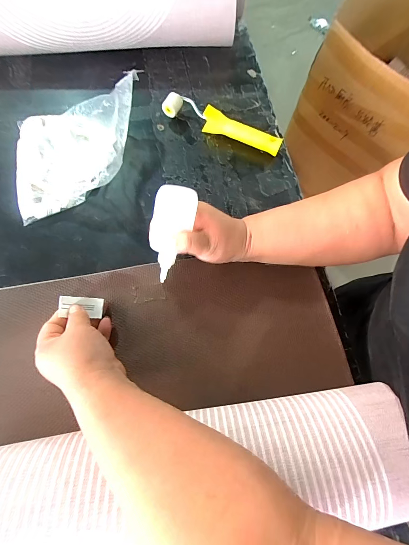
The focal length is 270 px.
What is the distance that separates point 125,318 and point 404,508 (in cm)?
33.2

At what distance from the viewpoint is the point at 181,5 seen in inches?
17.27

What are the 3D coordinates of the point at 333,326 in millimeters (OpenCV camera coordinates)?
(168, 71, 348)

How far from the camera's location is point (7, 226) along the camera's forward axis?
1.279 ft

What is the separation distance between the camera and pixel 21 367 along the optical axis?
0.330 meters

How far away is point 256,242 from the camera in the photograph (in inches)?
12.78

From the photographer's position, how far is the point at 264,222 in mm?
329

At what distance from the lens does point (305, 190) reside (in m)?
1.137

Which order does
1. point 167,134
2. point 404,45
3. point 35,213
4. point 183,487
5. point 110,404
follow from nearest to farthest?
point 183,487 < point 110,404 < point 35,213 < point 167,134 < point 404,45

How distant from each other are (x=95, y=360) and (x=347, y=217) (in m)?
0.312

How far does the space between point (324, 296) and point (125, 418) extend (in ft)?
0.923

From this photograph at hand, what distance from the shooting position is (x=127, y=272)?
0.355 metres

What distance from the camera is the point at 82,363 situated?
25.0cm

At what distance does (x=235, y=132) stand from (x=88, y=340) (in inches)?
14.92

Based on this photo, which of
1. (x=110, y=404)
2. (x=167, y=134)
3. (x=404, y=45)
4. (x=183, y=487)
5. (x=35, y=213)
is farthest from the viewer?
(x=404, y=45)

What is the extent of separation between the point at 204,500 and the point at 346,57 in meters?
0.953

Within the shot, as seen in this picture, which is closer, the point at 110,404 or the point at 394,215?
the point at 110,404

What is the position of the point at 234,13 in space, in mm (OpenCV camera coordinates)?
(52, -452, 468)

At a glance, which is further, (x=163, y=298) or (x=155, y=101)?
(x=155, y=101)

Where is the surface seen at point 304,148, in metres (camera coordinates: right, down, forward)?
(0.379, -0.470, 1.013)

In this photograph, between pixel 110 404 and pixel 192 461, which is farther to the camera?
pixel 110 404

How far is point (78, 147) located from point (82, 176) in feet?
0.172

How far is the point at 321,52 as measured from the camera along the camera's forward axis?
738mm
